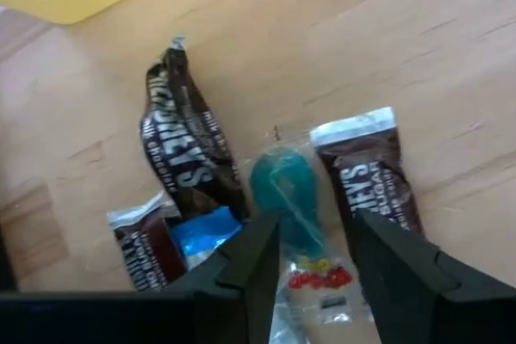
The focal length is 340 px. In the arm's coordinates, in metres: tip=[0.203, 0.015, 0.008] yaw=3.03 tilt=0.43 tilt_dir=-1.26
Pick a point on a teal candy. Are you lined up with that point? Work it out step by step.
Teal candy: at (282, 180)
Going straight down, the gripper lands at: (323, 215)
Offset right in the picture ≈ -0.015 m
Offset up in the picture ≈ 0.013 m
Picture right, in the arm's axes = (cos(yaw), sin(yaw)) = (cos(3.03), sin(3.03)) = (-0.994, 0.111)
Picture up, in the arm's axes = (-sin(yaw), cos(yaw)) = (-0.111, -0.994)
Move = offset right · picture right + offset up · picture up = -0.015 · (-0.994, 0.111) + 0.013 · (-0.111, -0.994) = (0.013, -0.015) m
Target = tip + move = (0.203, 0.015) + (0.013, -0.015) = (0.216, 0.000) m
Length of the move = √(0.013² + (-0.015)²) = 0.01985 m
Lined up (within 0.02 m)? 0.01985 < 0.02, so yes
